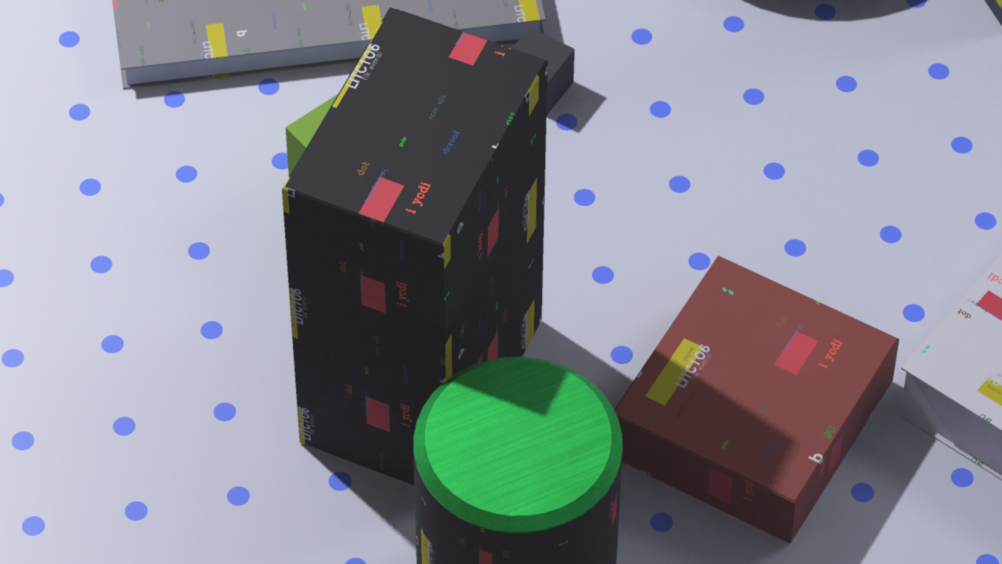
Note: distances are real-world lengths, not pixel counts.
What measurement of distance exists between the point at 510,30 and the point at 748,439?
0.779 feet

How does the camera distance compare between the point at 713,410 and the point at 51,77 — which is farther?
the point at 51,77

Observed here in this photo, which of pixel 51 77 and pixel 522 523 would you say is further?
pixel 51 77

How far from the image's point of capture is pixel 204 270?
1511 mm

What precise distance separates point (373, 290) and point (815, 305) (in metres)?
0.200

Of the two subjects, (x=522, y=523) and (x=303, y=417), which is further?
(x=303, y=417)

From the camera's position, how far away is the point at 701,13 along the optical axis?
159.0cm

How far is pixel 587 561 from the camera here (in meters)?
1.349

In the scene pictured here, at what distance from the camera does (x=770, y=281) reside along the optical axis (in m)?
1.472

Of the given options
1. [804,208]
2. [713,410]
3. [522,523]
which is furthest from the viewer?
[804,208]

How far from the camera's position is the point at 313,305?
1.381 m

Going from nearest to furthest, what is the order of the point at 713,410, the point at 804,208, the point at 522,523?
the point at 522,523 < the point at 713,410 < the point at 804,208

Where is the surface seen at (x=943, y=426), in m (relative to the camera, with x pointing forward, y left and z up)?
(1.459, -0.171, -0.056)

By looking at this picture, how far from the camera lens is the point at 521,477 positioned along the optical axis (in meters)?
1.323

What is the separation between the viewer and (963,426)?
1.450 m

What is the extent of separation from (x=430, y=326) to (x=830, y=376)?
6.93 inches

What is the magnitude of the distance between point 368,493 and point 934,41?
0.323m

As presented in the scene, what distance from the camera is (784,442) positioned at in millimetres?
1428

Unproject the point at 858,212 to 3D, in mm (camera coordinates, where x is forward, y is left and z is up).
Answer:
(1529, -145, 28)

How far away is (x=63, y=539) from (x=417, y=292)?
0.190m

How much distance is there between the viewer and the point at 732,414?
1.435 m

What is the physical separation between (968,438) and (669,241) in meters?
0.151

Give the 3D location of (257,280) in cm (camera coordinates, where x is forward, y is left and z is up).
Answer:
(150.8, 9.7, 0.1)
